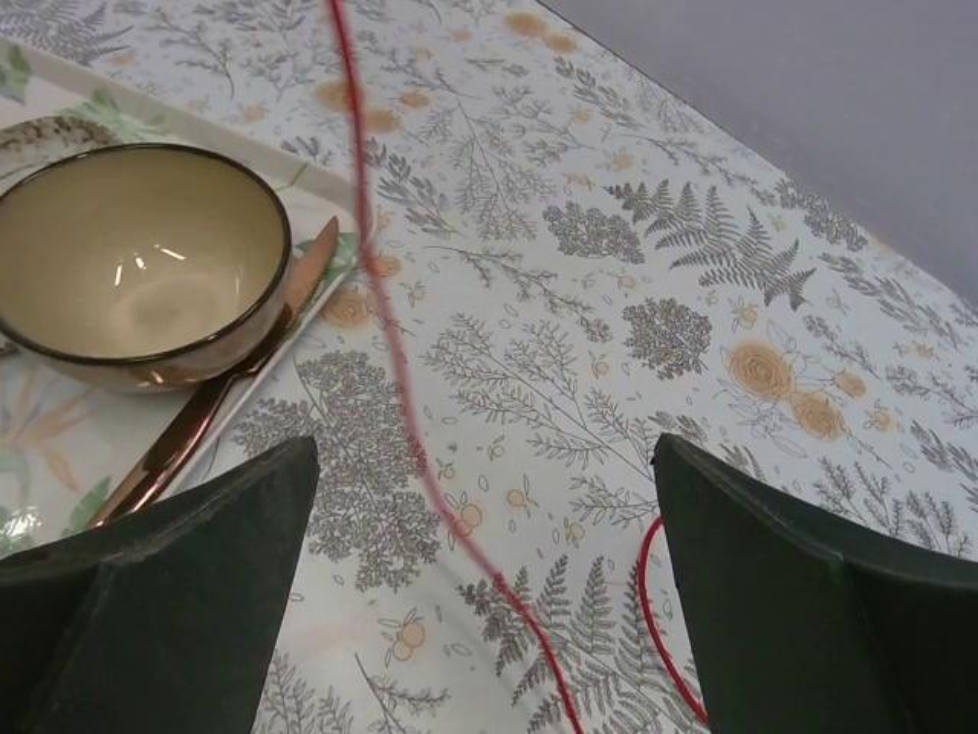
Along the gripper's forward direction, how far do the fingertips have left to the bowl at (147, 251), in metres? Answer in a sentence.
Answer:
I'd say 0.168m.
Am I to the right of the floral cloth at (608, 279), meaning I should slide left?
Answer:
no
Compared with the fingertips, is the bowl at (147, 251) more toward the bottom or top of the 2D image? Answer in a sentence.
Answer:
The bowl at (147, 251) is nearer the top of the 2D image than the fingertips.
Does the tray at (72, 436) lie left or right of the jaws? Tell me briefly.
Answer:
Left, I think.
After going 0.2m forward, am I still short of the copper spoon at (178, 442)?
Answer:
no
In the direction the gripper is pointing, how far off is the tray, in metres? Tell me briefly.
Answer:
Roughly 0.076m ahead of the tips.
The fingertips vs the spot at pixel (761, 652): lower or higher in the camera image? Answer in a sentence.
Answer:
The fingertips are higher in the camera image.
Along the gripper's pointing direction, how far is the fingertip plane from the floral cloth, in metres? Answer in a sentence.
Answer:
The floral cloth is 0.215m ahead.
